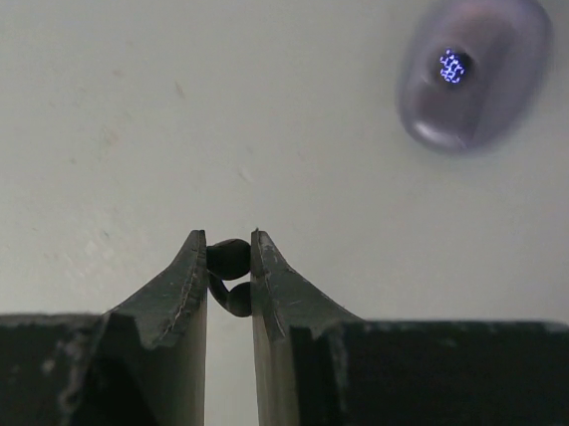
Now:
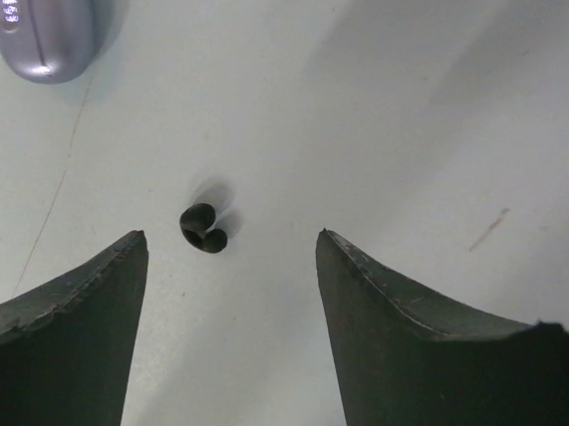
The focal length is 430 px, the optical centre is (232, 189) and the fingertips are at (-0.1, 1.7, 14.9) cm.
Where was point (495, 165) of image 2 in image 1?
out of view
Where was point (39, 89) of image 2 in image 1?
[408, 142]
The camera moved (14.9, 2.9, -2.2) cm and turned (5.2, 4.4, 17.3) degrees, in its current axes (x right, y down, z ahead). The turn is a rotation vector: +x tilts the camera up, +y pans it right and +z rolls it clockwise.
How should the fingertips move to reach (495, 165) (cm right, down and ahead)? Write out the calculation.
Match in image 1: out of view, so can't triangulate
Depth by eye: about 18.9 cm
Right of the camera = (x - centre x) * depth / focal length = (495 - 232) * 18.9 / 430 = 11.6 cm
Down from the camera = (y - centre y) * depth / focal length = (165 - 189) * 18.9 / 430 = -1.1 cm
Offset = (right, down, depth) - fingertips = (11.6, -1.1, 18.9) - (-0.1, 1.7, 14.9) = (11.7, -2.8, 4.0) cm
Would closing now pinch that exact spot? no
